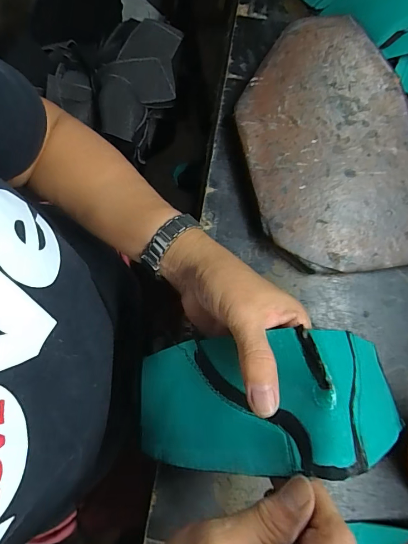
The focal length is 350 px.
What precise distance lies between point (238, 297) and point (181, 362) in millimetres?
69

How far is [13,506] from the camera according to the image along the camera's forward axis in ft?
0.655

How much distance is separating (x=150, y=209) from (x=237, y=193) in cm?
10.9

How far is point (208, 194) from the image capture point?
0.342 m

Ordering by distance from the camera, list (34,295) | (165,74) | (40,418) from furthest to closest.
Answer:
(165,74) → (40,418) → (34,295)

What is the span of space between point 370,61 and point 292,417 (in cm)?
34.7

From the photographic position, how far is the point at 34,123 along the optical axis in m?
0.264

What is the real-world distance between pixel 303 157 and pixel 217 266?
16.3 cm

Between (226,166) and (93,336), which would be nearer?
(93,336)

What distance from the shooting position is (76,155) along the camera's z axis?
0.934ft

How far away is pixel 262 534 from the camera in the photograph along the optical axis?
0.200 m

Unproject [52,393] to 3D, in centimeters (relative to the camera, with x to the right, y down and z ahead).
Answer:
(-10.2, 8.0, 23.5)

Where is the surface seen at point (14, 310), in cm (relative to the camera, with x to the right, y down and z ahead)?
(-10.8, 2.1, 19.3)

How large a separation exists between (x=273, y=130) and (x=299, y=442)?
264 millimetres

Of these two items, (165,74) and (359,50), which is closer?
(359,50)

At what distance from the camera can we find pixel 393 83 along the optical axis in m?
0.349

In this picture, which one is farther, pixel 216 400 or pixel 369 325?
pixel 369 325

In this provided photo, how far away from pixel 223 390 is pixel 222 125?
0.255 metres

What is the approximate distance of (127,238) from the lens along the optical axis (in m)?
0.281

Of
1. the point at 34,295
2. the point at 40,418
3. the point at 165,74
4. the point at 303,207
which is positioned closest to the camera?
the point at 34,295

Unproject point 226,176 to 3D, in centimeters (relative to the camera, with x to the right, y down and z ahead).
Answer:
(2.2, -9.8, 34.6)

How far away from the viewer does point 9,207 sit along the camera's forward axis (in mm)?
196

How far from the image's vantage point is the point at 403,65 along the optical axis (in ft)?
1.207
